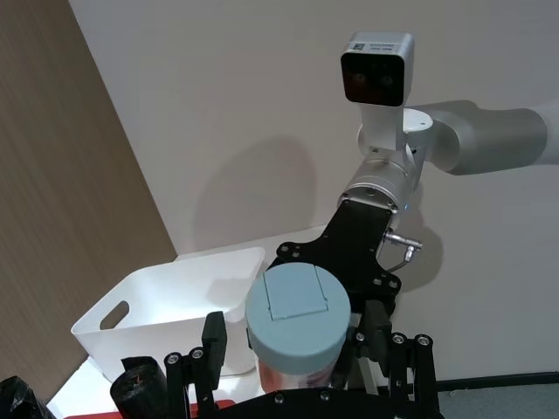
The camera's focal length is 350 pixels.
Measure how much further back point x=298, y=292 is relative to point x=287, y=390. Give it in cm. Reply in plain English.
3.7 centimeters behind.
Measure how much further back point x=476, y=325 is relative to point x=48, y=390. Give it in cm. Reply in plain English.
44.1 centimeters behind.
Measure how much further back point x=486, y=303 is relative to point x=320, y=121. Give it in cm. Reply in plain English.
16.3 centimeters behind.
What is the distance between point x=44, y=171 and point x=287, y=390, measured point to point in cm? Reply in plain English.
Roughly 69.8 centimeters.
